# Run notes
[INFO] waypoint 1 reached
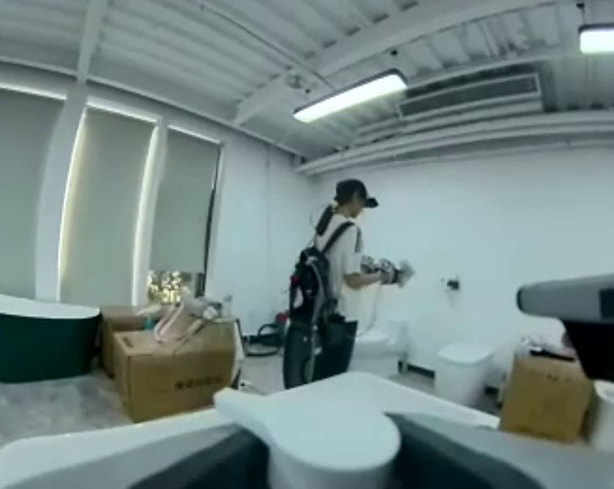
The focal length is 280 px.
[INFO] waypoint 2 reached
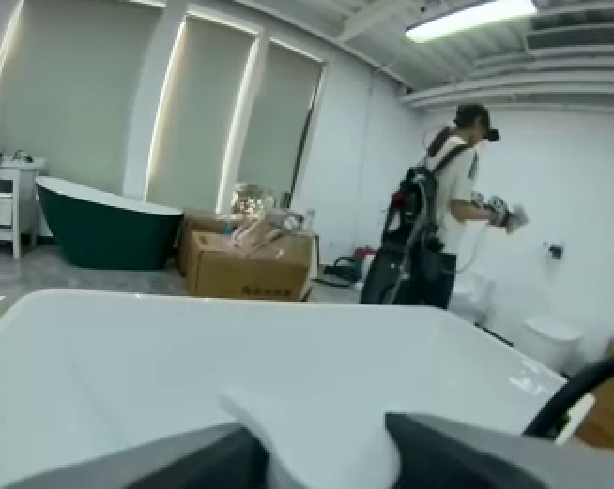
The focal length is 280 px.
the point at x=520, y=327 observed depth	2.50 meters.
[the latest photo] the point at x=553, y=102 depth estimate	2.33 meters.
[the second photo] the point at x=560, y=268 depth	2.25 meters.
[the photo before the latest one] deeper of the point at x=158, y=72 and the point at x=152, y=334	The point at x=158, y=72.
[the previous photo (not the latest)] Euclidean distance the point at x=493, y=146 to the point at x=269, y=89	2.56 meters.
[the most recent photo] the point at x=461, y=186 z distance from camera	1.33 meters.
